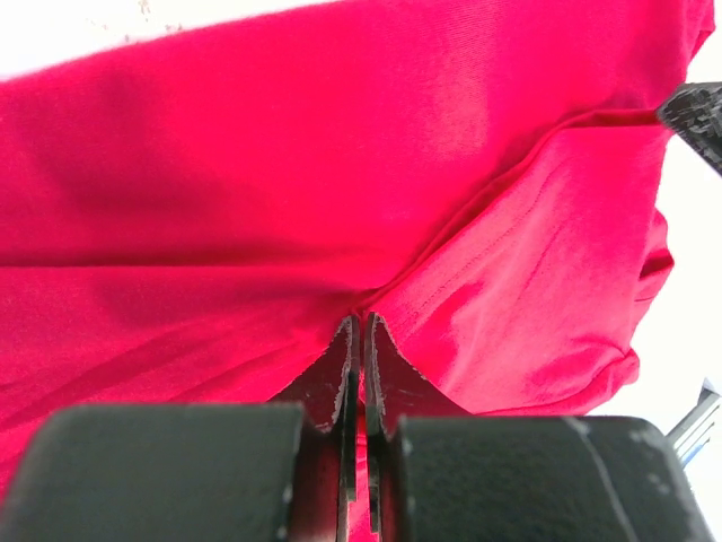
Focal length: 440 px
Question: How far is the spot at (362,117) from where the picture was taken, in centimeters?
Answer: 14.0 cm

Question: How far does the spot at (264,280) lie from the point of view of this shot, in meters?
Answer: 0.138 m

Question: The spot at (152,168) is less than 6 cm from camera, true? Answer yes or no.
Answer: no

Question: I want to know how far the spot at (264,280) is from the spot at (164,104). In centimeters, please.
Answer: 5.6 cm

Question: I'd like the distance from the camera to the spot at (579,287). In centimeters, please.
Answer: 22.8 cm

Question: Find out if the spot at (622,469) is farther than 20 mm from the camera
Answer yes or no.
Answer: yes

